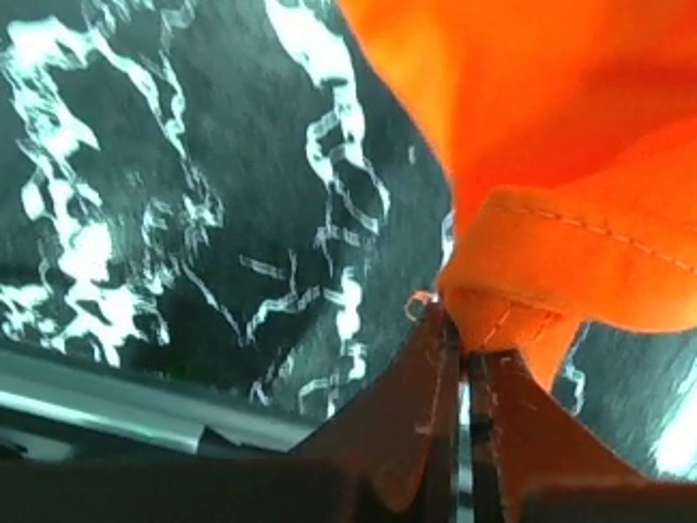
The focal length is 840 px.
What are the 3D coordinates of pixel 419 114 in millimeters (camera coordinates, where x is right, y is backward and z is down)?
(20, -226, -40)

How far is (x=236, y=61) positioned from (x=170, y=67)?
21 millimetres

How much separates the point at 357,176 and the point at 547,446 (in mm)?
185

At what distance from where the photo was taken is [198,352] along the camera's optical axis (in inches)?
13.63

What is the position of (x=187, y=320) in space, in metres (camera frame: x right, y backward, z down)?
(-0.060, -0.333, 0.022)

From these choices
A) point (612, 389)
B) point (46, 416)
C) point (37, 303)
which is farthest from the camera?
point (46, 416)

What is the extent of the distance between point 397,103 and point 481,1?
5.0cm

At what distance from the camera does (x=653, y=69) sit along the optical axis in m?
0.19

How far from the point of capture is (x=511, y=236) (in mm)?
133

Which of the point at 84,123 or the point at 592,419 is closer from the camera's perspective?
the point at 84,123

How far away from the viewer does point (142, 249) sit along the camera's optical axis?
0.31 meters

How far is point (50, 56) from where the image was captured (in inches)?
10.25

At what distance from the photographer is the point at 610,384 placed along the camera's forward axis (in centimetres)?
30.3

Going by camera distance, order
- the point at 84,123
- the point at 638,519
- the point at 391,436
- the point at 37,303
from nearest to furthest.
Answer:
the point at 638,519 < the point at 391,436 < the point at 84,123 < the point at 37,303

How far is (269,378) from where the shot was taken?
34.9cm

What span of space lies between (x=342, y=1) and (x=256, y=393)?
0.19m

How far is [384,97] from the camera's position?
24.0cm

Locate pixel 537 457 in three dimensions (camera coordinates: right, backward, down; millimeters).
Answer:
(19, -82, 20)

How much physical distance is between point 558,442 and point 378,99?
16.8 cm

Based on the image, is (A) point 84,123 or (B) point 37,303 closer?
(A) point 84,123

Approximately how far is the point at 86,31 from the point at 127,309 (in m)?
0.12

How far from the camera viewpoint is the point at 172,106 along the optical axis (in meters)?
0.26

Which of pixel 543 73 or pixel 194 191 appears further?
pixel 194 191
